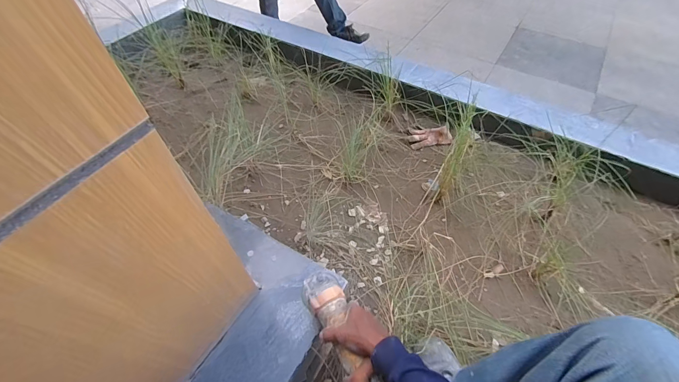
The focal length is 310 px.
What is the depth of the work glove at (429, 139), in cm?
117.5
